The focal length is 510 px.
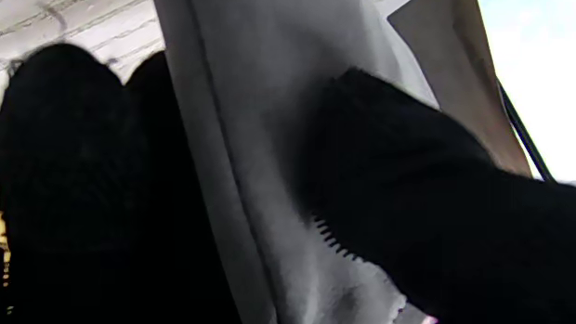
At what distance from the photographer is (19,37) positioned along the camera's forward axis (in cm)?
28.7

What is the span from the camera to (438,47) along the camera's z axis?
3.652 feet

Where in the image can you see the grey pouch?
[265, 115]

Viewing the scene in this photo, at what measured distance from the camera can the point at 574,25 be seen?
2.98 m

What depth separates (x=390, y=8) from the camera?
0.99 metres

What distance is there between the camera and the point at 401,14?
3.509 ft

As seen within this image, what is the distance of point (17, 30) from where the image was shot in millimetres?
279

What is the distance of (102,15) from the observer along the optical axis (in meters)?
0.33
